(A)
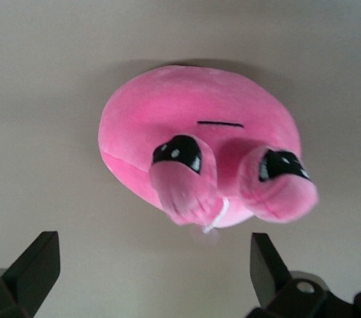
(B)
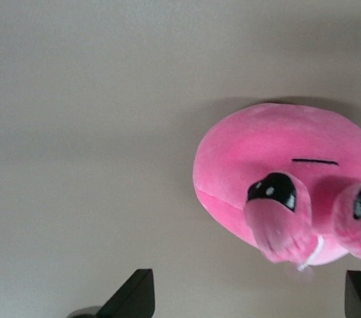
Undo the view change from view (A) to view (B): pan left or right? Right.
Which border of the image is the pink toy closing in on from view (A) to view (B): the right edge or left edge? Right edge.
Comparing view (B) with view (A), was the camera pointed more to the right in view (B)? No.
